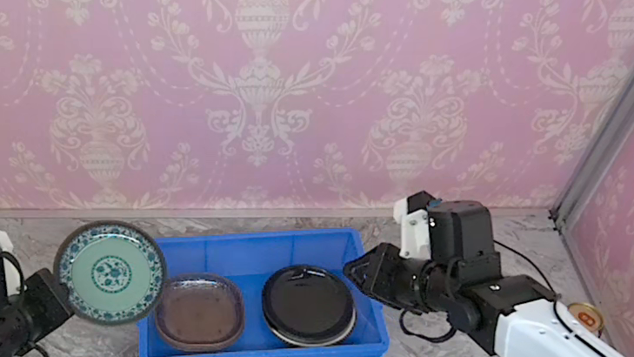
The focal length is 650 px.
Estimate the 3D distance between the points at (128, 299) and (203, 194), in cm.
43.3
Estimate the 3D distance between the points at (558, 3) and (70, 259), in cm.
79.7
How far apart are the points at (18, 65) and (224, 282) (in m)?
0.48
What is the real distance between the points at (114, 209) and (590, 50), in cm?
85.6
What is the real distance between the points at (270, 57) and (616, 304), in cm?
73.4
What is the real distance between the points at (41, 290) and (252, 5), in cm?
52.9
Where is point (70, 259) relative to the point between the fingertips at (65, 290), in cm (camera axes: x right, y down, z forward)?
0.2, -4.1, 2.1
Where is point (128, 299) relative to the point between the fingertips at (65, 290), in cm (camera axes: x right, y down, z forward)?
8.0, 1.2, 1.5
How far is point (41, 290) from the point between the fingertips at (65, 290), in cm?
10.8
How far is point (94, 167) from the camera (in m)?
1.19
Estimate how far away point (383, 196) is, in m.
1.25
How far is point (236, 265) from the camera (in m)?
1.10
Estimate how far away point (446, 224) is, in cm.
69.7
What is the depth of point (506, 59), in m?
1.01
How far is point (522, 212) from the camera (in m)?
1.27
